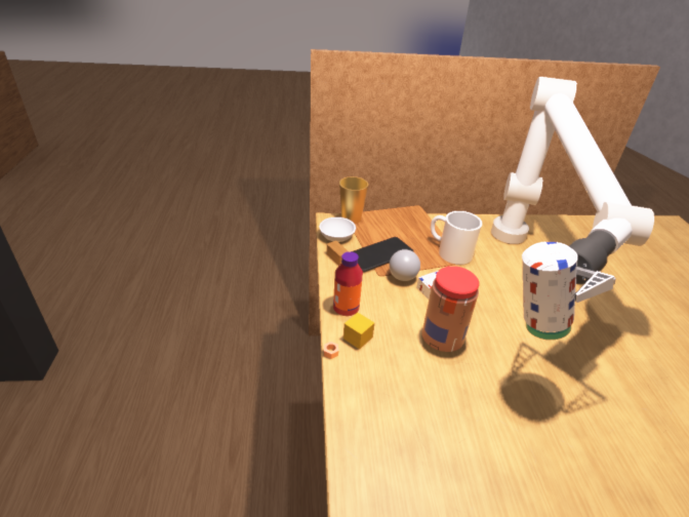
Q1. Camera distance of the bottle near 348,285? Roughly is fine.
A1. 86 centimeters

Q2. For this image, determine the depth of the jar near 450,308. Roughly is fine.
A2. 77 centimeters

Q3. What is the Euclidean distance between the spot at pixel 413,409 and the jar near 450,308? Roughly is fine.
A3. 18 centimeters

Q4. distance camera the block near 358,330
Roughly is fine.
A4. 82 centimeters

